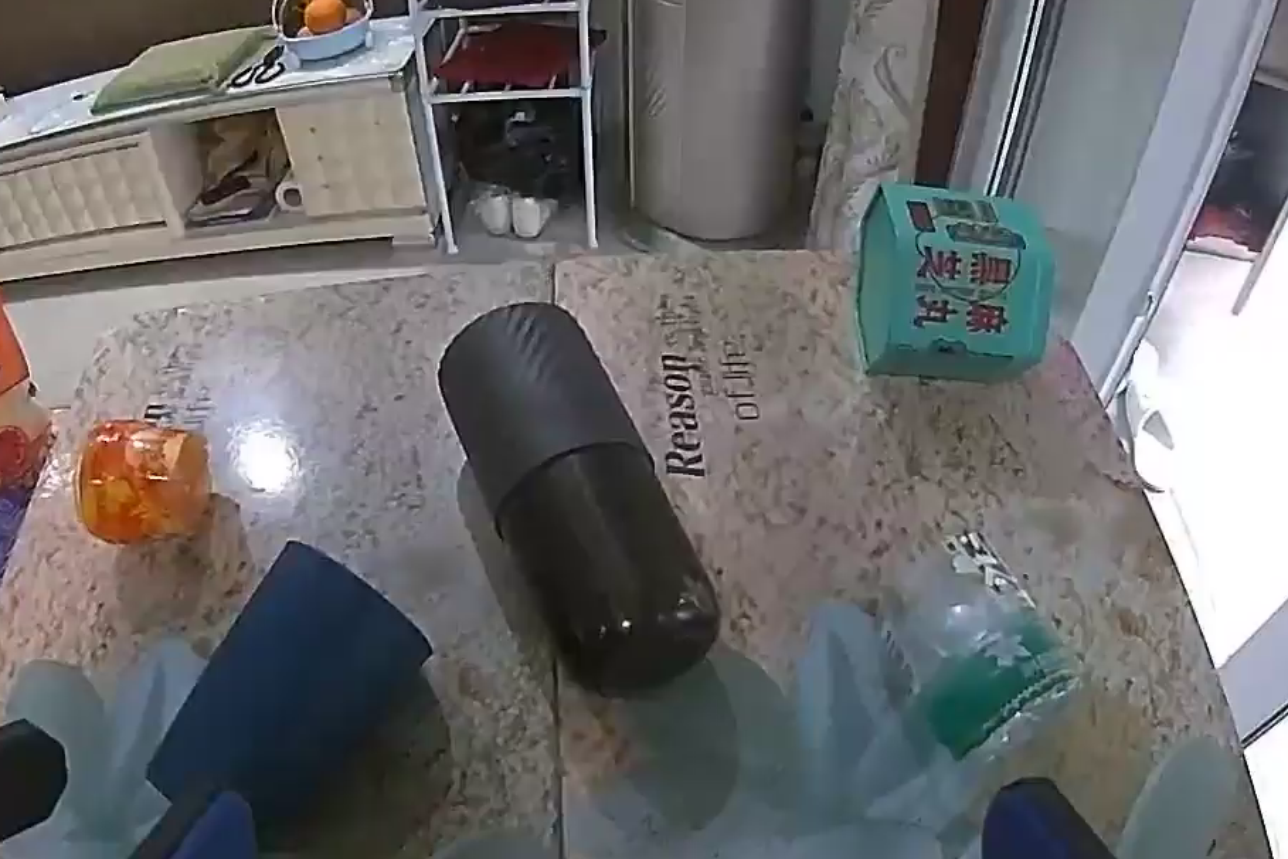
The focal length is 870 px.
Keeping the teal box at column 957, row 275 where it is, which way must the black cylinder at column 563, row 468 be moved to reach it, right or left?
right
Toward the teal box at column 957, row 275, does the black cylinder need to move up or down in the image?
up
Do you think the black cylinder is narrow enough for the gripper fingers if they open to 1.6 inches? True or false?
false
